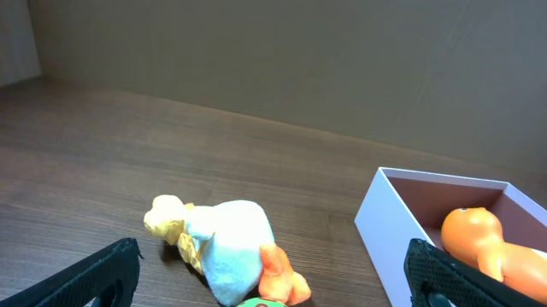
is the spot at (141, 176) closer than 610mm to the camera yes
is the spot at (475, 37) closer than 200mm to the camera no
is the spot at (199, 66) closer than 400mm to the camera no
